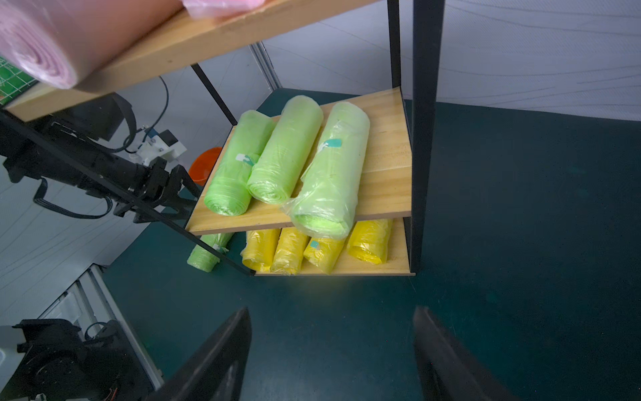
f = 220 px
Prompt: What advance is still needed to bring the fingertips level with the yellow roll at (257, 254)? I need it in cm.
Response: About 24.3 cm.

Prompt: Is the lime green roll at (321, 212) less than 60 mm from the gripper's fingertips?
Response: No.

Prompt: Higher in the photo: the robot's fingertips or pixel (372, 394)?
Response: The robot's fingertips.

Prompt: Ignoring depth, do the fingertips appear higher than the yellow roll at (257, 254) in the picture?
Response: No.

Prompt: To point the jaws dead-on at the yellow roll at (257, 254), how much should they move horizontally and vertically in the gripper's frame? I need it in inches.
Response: Left 4.6 in; down 6.6 in.

